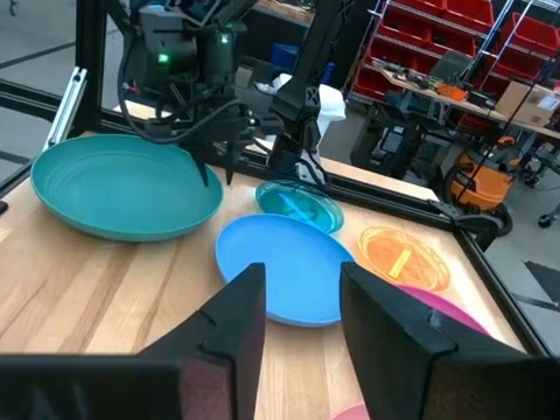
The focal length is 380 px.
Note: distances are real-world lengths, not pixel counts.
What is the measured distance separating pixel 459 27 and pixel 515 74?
921 millimetres

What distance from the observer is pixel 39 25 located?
11.708 ft

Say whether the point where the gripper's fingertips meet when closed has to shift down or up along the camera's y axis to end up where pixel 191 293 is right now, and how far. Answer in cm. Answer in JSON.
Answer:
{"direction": "down", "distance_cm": 7.3}

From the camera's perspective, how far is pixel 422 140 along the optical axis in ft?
9.40

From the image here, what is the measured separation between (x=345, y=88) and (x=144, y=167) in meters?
3.87

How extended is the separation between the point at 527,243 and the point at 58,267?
333.9cm

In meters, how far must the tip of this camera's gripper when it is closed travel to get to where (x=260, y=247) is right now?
0.40

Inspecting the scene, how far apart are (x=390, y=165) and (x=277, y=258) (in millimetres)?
2598

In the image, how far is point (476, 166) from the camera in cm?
288.3

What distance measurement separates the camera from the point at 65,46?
3.36 meters

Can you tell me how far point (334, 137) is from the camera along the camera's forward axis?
3.37 meters

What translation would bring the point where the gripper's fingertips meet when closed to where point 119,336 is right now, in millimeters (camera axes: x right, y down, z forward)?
(-156, 99, 234)

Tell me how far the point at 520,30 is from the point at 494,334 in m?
4.59

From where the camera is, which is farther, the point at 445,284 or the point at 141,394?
the point at 445,284

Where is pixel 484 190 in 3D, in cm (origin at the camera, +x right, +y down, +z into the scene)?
(156.1, -14.7, 293.6)

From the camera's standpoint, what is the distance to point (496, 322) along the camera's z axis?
0.55m

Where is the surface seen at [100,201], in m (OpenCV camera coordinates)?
(-0.237, -0.012, 0.488)

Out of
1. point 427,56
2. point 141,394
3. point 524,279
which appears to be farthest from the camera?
point 427,56

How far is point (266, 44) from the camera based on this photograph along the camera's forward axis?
2.82 meters

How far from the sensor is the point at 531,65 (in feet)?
13.61

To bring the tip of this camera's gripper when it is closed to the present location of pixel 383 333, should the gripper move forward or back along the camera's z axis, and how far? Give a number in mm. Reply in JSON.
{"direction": "back", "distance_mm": 34}

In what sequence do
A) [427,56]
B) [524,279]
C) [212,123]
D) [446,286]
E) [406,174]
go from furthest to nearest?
[427,56], [406,174], [524,279], [446,286], [212,123]

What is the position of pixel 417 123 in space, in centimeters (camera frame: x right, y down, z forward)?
(104.7, -66.6, 293.4)

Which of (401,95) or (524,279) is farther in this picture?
(401,95)

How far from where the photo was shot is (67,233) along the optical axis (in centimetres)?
42.9

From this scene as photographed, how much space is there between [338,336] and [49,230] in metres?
0.36

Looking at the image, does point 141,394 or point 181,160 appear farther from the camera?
point 181,160
